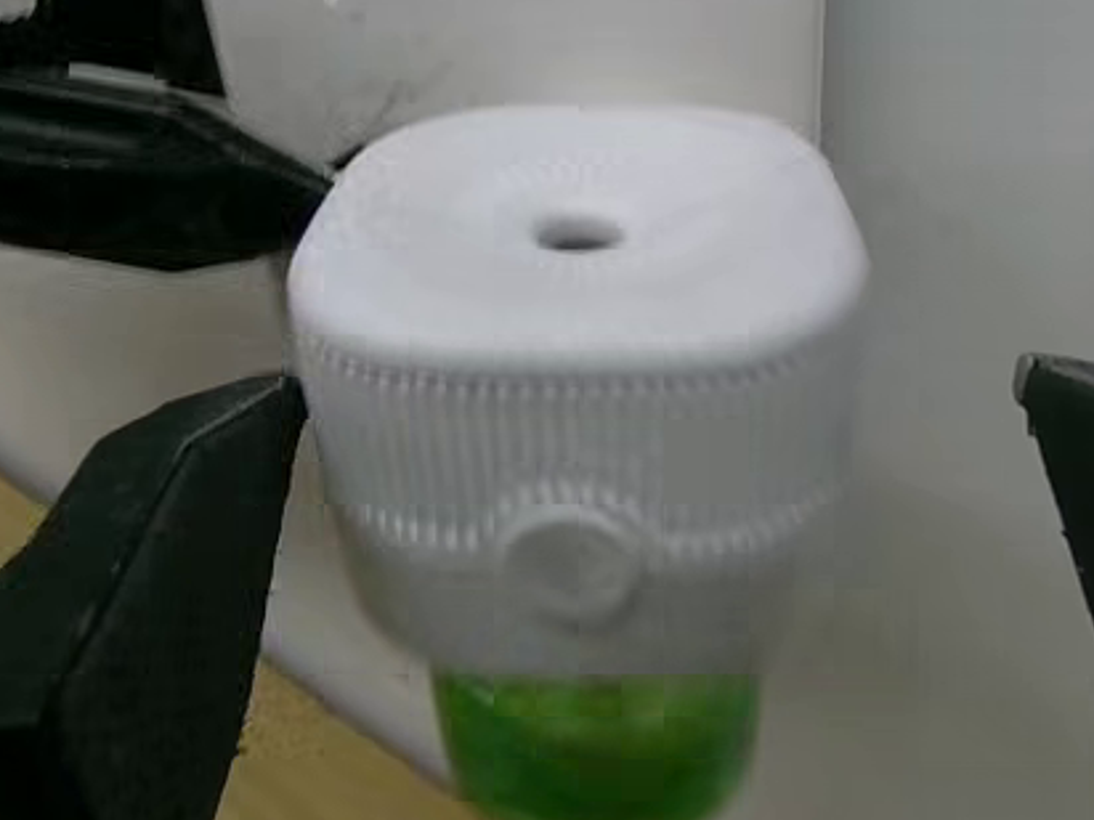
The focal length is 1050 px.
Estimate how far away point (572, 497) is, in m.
0.084
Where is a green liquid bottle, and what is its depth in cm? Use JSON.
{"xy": [582, 768], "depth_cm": 10.1}
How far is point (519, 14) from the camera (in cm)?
13.1
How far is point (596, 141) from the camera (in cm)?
12.0
